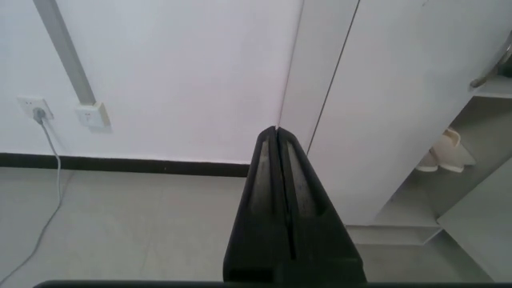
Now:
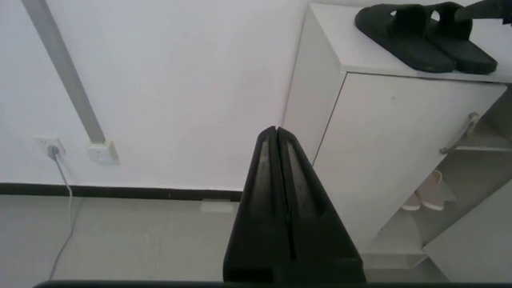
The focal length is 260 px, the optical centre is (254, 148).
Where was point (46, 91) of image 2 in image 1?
[30, 40]
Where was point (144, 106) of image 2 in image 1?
[137, 60]
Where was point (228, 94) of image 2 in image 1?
[228, 46]
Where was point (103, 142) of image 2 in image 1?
[93, 103]
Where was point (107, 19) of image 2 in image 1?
out of view
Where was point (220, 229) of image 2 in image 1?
[219, 204]
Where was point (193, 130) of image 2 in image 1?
[190, 90]
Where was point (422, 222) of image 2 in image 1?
[437, 191]
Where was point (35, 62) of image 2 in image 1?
[16, 2]
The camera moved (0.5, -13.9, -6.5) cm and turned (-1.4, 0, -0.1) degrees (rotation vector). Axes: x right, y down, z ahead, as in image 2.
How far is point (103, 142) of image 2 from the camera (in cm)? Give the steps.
Match in image 1: (93, 103)
Lens distortion: small
With the camera's turn undone = (93, 103) rotated by (1.4, 0, 0.1) degrees = (92, 96)
Parallax in y = 96 − 142 = -46 px
Pixels from centre = 96 − 148 = -52 px
Depth = (focal length × move down − pixels from centre × move ahead) ÷ parallax = (260 × (-13.9) − (-52) × (-6.5)) ÷ (-46) = (-3614 − 338) ÷ (-46) = -3952 ÷ (-46) = 85.9 cm
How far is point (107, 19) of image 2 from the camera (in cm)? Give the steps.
Match in image 1: out of view, so can't triangulate
Estimated depth ≈ 61.2 cm
